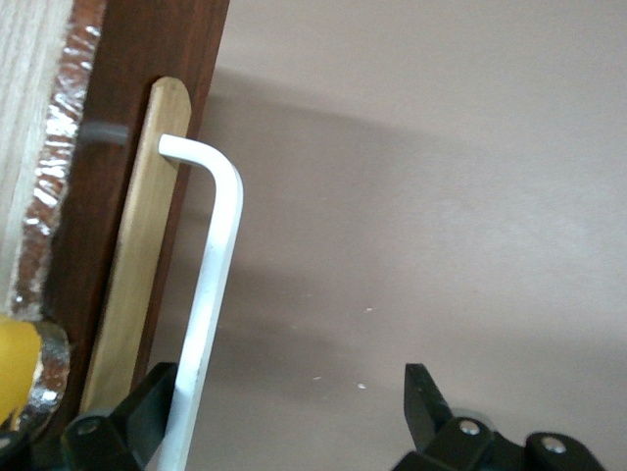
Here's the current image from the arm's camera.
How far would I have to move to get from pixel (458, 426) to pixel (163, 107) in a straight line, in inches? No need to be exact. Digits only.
6
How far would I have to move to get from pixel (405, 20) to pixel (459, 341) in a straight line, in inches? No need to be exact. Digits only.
9
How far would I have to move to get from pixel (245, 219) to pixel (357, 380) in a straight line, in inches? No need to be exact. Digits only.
6
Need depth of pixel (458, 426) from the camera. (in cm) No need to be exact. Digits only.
11
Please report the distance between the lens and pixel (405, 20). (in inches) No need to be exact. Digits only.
11
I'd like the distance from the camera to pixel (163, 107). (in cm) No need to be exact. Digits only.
13
